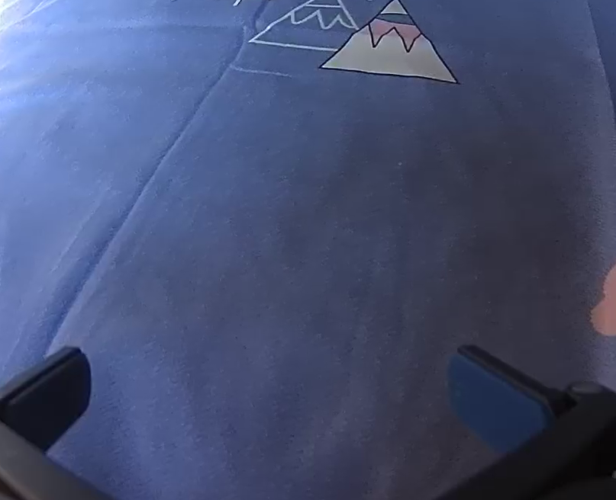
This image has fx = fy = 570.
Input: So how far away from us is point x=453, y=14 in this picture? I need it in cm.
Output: Around 37.9 centimetres
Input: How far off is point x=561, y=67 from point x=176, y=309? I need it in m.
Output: Around 0.280 metres
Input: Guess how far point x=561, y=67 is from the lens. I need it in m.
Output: Around 0.332 metres
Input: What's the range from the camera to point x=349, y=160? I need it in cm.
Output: Around 29.7 centimetres
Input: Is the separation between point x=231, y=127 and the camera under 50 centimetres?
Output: Yes
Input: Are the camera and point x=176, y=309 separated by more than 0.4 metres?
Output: No
